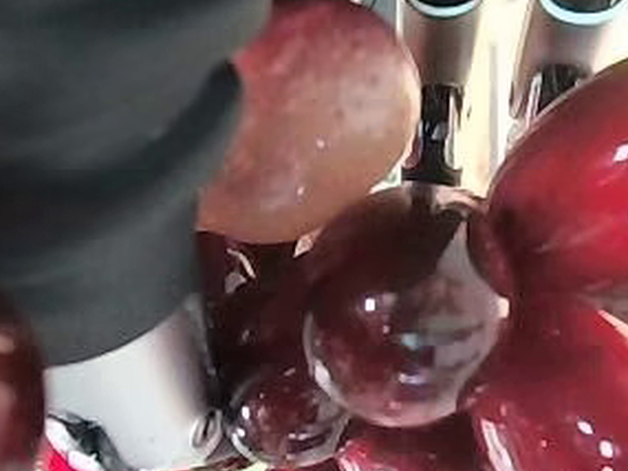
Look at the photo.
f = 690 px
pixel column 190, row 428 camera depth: 0.091 m
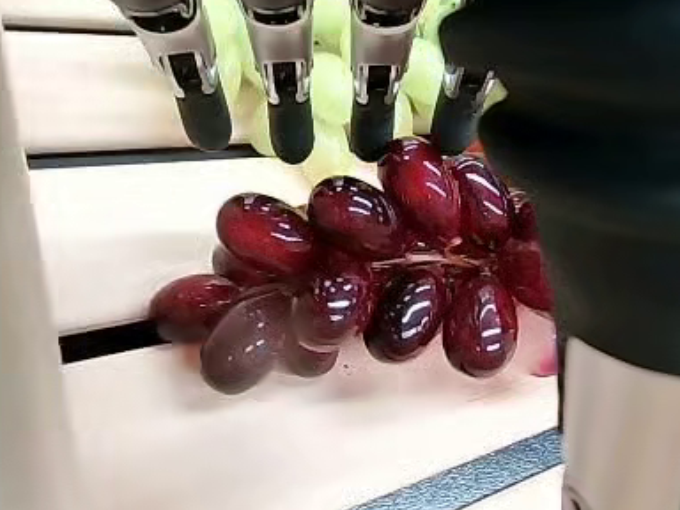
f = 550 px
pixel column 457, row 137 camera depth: 0.179 m
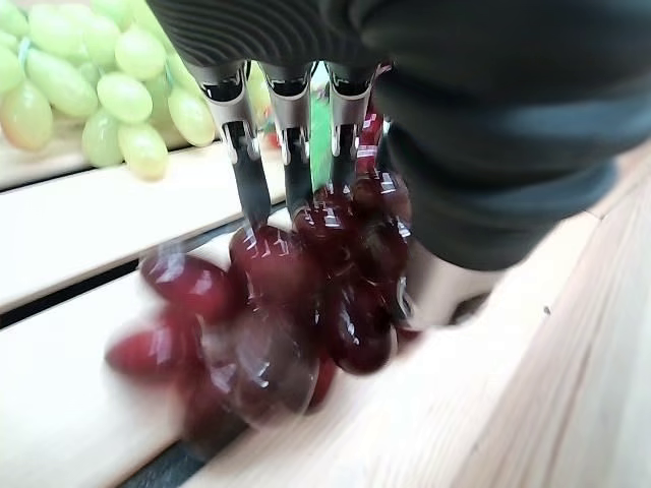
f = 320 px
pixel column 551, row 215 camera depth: 0.070 m
